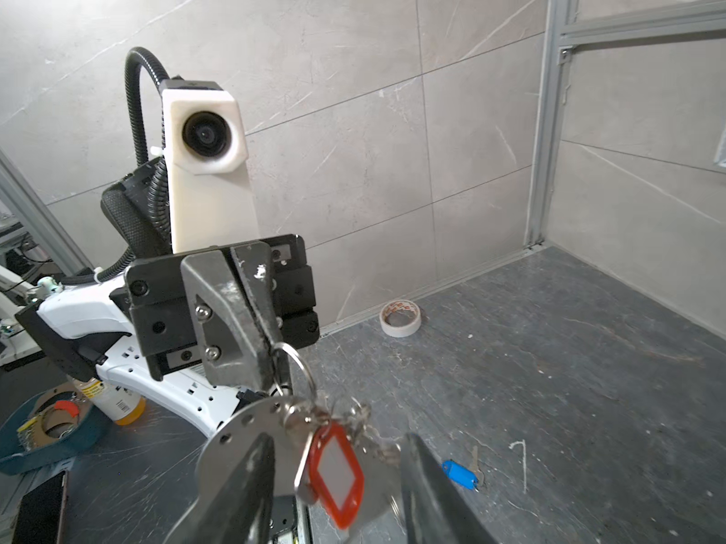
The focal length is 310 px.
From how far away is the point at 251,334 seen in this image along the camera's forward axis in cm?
11.4

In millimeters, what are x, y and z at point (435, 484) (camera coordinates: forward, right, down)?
(71, 16, 45)

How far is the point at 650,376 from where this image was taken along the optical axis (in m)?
0.519

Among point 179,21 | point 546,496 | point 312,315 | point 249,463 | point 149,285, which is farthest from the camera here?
point 179,21

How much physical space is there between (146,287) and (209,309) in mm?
34

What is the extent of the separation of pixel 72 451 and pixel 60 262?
1.197ft

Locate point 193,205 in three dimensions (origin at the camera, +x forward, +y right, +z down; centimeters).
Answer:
(15.7, -9.2, -3.4)

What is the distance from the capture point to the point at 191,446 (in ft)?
1.828

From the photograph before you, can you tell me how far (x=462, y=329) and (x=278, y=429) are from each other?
0.607 m

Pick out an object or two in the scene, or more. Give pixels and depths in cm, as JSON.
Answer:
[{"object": "red key", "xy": [336, 470], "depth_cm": 10.2}]

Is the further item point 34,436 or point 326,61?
point 34,436

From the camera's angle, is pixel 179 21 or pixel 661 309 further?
pixel 661 309

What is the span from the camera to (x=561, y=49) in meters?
0.646

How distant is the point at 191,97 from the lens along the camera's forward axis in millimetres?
128

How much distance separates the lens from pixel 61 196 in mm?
499

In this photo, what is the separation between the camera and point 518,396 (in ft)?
1.729

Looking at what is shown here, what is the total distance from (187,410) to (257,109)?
0.482 meters

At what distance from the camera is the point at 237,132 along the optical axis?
0.464ft
